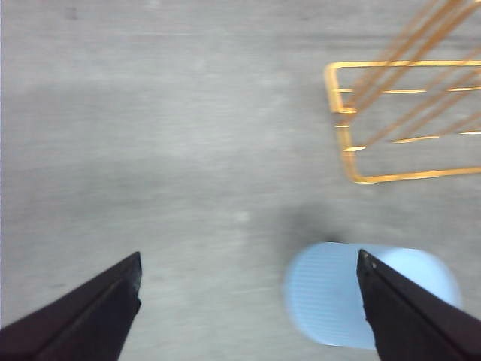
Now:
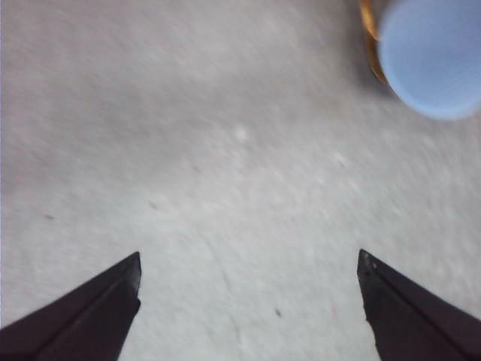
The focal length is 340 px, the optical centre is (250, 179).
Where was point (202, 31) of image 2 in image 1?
[214, 136]
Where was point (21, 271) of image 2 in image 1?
hidden
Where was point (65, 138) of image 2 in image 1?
[89, 212]
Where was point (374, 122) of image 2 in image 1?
[349, 213]
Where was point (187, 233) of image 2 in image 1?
[187, 304]
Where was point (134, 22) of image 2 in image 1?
[162, 126]
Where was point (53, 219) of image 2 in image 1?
[66, 285]
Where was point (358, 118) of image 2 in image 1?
[336, 209]
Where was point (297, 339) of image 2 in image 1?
out of view
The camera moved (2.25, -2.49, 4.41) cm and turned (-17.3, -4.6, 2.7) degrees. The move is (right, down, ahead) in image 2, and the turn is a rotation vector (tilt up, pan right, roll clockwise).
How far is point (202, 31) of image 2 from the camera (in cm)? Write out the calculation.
In image 1: (214, 136)
Lens distortion: small
Without the rotation = (214, 136) rotated by (17.3, 4.6, -2.7) degrees = (235, 26)
Shift in x = 235 - 202 = 33 px
Pixels from centre = 235 - 250 = -15 px
Depth = (focal length * move right - pixels from centre * move ahead) / shift = (340 * 2.25 - (-15) * 4.41) / 33 = (765 - (-66.15)) / 33 = 831.15 / 33 = 25.2 cm
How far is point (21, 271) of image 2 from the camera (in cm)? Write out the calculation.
In image 1: hidden, so can't triangulate
Depth by eye ~ 24.6 cm
